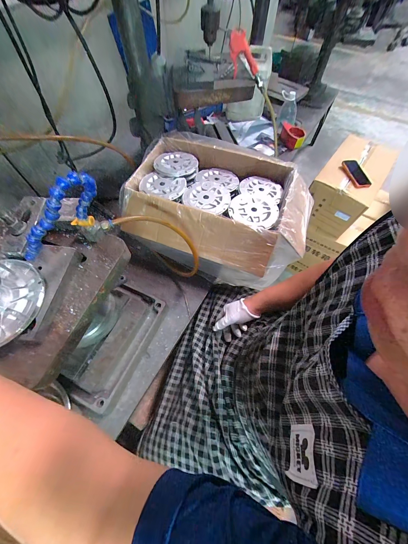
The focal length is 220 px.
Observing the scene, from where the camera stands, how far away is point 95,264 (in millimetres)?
374

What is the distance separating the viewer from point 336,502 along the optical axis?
14.6cm

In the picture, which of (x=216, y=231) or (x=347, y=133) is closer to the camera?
(x=216, y=231)

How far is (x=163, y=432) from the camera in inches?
21.89

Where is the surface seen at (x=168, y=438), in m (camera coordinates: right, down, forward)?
(-0.086, 0.407, 0.530)

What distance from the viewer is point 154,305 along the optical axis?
62.0cm

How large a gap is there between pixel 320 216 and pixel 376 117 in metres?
1.847

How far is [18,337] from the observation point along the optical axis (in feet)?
0.976

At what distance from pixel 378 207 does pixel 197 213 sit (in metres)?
1.057

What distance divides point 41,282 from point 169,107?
0.767 metres

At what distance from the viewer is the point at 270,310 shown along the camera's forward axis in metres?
0.556

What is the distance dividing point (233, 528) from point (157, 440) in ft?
1.616

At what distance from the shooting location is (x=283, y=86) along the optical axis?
1.292 m

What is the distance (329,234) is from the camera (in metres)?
1.063

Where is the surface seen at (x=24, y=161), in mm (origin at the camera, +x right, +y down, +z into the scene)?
(-725, -444, 875)

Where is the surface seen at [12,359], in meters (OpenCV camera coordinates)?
(-0.270, 0.122, 0.305)

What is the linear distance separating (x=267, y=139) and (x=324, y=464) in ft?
3.863

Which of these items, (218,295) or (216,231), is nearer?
(216,231)

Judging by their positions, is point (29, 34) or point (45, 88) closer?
point (29, 34)

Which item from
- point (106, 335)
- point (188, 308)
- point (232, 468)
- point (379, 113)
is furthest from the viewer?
point (379, 113)

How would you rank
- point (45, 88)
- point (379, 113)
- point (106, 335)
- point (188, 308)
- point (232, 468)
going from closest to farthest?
point (232, 468) → point (106, 335) → point (188, 308) → point (45, 88) → point (379, 113)

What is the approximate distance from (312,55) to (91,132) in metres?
1.348

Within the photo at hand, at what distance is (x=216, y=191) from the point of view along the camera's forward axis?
63.3 cm
